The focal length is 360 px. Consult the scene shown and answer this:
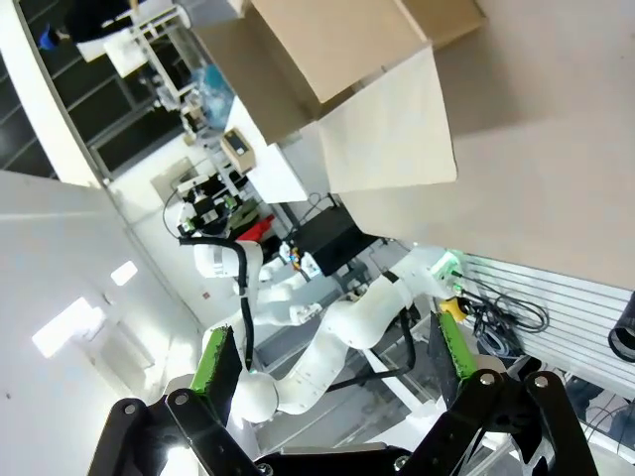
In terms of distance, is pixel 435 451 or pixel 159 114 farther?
pixel 159 114

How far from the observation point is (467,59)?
14.15 inches

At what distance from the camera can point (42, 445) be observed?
1.070m

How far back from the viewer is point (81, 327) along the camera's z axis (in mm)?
1992

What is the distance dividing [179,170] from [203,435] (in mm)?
4203

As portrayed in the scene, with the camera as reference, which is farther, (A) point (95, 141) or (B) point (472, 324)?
(A) point (95, 141)

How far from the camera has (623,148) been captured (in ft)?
0.804

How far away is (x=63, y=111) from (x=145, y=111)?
3.230 ft

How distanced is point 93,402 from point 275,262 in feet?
6.044

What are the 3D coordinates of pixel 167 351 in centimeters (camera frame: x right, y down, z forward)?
(-146.2, 100.5, 307.2)

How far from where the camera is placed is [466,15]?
284mm

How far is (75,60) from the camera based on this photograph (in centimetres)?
293.5

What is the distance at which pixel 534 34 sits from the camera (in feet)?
0.862

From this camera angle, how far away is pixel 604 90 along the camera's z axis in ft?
0.760

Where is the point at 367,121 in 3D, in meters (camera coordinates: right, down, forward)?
(0.059, -0.163, 0.454)

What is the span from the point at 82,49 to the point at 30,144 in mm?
1201

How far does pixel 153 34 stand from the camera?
104.42 inches

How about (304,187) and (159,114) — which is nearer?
(304,187)

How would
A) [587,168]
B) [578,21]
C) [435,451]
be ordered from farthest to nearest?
1. [587,168]
2. [578,21]
3. [435,451]

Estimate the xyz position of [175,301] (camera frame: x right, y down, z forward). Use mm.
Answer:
(-1779, 691, 4062)

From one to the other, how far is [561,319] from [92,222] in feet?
11.836

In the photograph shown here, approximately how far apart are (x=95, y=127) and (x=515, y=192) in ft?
13.675

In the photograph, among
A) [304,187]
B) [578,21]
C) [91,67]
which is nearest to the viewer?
[578,21]
